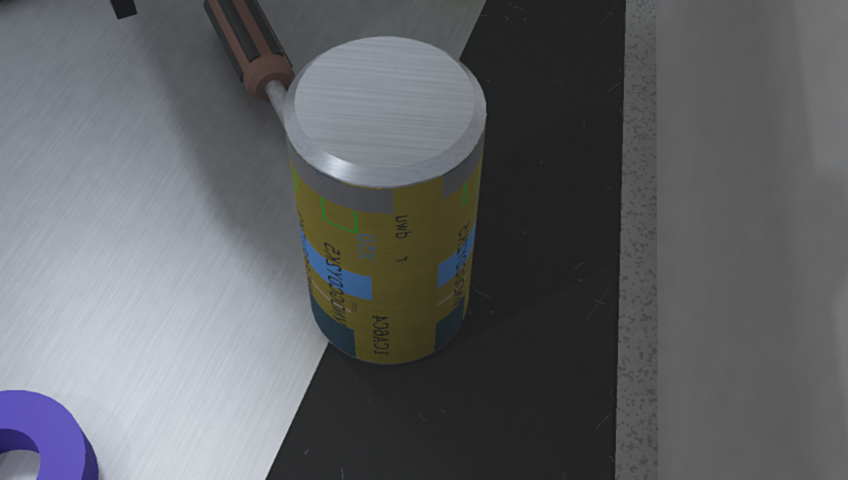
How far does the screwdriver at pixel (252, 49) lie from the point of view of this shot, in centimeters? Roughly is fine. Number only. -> 46
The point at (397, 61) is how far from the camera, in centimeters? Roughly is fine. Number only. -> 32
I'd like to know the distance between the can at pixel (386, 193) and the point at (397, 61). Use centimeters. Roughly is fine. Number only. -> 5
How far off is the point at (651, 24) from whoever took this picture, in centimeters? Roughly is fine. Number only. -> 175
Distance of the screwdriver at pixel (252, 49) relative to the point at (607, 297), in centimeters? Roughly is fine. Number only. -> 20
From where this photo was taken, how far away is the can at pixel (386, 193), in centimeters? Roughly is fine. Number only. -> 30
